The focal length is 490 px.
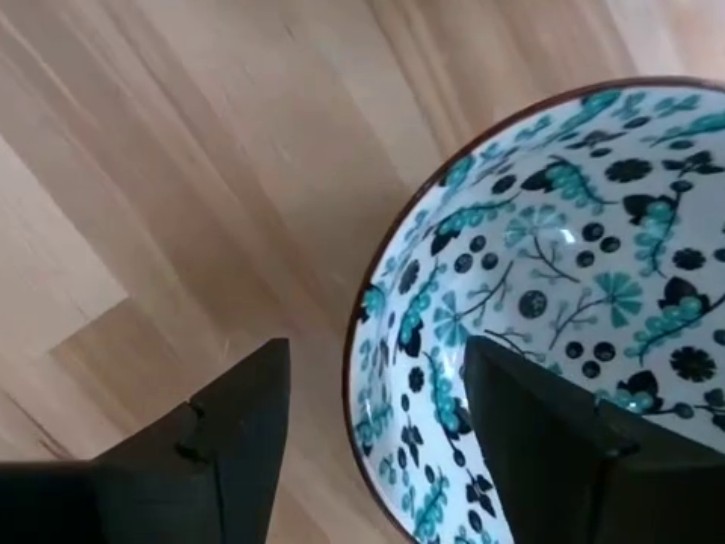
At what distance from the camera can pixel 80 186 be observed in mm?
135

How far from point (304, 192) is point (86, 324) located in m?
0.078

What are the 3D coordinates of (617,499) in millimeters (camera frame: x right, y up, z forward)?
(30, -27, 58)

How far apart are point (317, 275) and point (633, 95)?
0.091 metres

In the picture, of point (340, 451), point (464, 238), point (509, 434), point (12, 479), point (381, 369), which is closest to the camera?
point (12, 479)

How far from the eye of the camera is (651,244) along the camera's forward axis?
0.461 ft

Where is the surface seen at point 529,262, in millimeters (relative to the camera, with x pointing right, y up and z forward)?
(50, 3, 150)

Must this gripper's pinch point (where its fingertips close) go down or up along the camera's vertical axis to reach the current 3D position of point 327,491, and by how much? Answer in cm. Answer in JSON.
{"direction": "down", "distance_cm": 5.6}

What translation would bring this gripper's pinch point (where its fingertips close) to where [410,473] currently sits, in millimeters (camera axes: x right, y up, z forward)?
(7, -31, 10)

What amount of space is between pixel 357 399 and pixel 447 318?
0.057m

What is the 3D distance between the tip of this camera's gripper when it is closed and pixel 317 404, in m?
0.057

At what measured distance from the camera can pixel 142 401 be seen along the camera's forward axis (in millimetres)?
151

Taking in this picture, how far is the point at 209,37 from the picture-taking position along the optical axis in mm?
130

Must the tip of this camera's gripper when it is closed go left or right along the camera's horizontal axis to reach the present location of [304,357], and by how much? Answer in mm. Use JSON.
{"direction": "left", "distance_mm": 23}

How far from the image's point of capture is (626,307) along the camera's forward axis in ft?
0.489

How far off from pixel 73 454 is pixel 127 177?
92mm

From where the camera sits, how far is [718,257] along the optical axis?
0.133 m

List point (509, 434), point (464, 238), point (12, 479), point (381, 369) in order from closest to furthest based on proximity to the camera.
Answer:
point (12, 479) → point (509, 434) → point (381, 369) → point (464, 238)

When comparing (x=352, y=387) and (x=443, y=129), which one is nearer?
(x=352, y=387)

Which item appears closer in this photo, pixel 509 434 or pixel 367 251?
pixel 509 434

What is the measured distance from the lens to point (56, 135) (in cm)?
13.1

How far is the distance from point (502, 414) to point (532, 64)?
0.340ft

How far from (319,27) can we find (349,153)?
1.37 inches

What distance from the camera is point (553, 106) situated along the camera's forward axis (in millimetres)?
91

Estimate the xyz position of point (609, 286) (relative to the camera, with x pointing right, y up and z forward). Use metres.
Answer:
(0.074, -0.004, 0.149)

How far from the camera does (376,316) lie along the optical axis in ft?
0.349

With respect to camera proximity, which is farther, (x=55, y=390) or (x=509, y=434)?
(x=55, y=390)
